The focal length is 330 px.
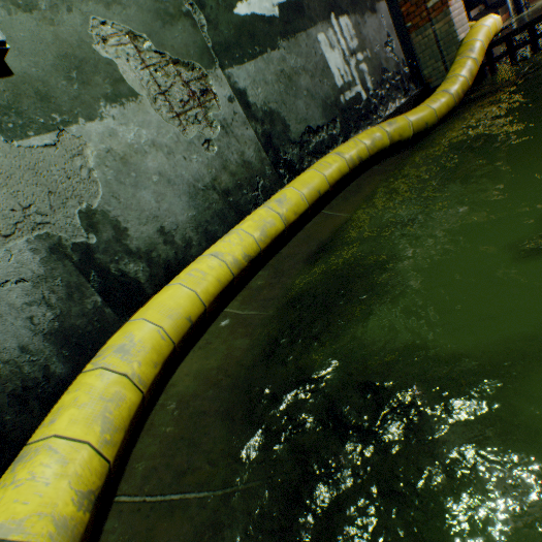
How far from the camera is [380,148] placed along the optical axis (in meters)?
4.71

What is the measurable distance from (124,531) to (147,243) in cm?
209

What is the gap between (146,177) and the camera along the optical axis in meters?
3.02

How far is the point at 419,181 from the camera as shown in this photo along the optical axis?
12.9ft

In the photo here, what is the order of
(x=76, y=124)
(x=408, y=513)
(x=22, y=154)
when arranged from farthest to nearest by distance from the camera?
(x=76, y=124)
(x=22, y=154)
(x=408, y=513)

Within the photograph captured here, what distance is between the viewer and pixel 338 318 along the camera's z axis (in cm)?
233

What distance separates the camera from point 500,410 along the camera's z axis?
1367mm

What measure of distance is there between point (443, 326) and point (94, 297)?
2.28 metres

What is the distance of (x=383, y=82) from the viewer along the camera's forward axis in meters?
5.96

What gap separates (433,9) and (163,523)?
26.7 feet

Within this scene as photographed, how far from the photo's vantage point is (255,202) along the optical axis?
13.0 feet

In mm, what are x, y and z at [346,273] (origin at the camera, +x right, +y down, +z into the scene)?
(636, 27, 2870)

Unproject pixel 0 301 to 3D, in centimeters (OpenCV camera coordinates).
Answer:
(-152, 18, 177)

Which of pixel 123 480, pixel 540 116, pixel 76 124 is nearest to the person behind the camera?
pixel 123 480

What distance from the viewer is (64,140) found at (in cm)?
250

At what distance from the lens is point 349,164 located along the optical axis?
4373mm

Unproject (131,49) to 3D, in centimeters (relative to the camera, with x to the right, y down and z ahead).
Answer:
(-130, -205, 314)

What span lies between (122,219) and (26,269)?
900mm

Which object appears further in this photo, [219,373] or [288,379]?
[219,373]

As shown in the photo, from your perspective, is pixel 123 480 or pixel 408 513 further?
pixel 123 480

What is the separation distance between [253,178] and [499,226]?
250cm

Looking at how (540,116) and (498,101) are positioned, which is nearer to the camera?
(540,116)

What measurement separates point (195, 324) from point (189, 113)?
2.30 m
